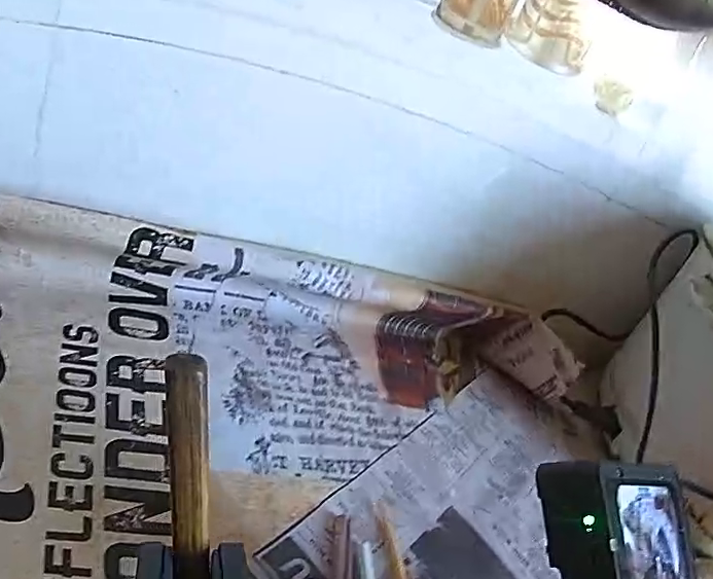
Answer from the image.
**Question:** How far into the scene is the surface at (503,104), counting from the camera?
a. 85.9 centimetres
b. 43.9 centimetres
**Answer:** b. 43.9 centimetres

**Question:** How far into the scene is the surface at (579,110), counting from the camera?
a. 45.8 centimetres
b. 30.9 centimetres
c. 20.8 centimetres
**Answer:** a. 45.8 centimetres

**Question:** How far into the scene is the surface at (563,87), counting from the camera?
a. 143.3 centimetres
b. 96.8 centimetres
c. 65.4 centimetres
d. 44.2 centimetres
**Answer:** d. 44.2 centimetres

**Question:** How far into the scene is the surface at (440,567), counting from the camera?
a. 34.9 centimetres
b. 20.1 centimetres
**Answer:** a. 34.9 centimetres

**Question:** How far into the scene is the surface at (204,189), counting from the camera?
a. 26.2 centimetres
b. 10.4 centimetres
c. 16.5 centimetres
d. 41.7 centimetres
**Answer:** d. 41.7 centimetres

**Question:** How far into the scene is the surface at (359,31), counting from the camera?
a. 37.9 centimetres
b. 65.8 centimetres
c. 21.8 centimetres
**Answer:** a. 37.9 centimetres

